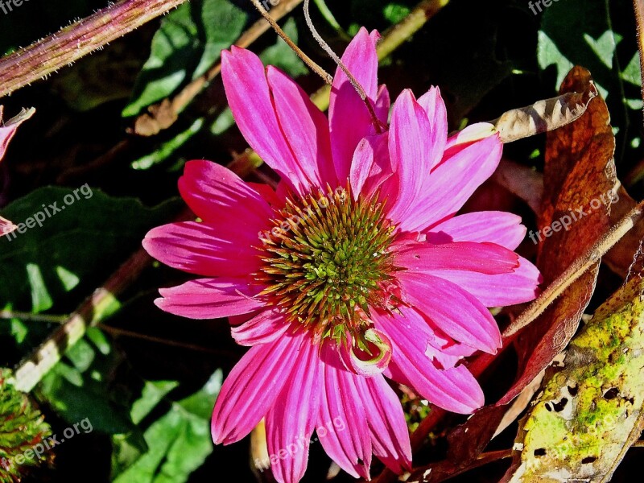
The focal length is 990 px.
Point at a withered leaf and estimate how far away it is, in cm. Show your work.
Location: (569, 224)
Opposite edges: (513, 398), (588, 74)
Size in pixels = √((588 − 513)² + (398 − 74)²) = 333 px
Real size ≈ 7.3 cm
Distance = focal length × real size ÷ size in pixels = 990 × 7.3 ÷ 333 = 21.7 cm
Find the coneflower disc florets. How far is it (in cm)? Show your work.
Location: (328, 261)
Opposite edges: (319, 336), (338, 188)
Size in pixels = √((338 − 319)² + (336 − 188)²) = 149 px
Real size ≈ 3.2 cm
Distance = focal length × real size ÷ size in pixels = 990 × 3.2 ÷ 149 = 21.3 cm
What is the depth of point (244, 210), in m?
0.210
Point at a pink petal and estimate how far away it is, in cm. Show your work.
Location: (351, 103)
Opposite edges: (340, 183), (365, 29)
Size in pixels = √((365 − 340)² + (183 − 29)²) = 156 px
Real size ≈ 3.2 cm
Distance = focal length × real size ÷ size in pixels = 990 × 3.2 ÷ 156 = 20.3 cm
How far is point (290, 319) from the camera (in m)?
0.211
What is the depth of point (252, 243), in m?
0.213
